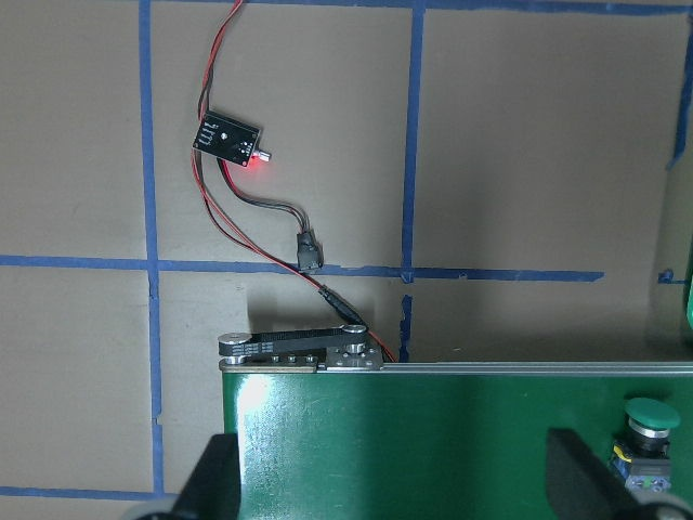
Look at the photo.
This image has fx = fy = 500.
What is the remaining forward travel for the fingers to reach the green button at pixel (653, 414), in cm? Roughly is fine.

25 cm

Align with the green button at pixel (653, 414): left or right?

right

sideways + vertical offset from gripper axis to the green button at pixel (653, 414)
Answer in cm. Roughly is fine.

right by 24 cm, down by 10 cm

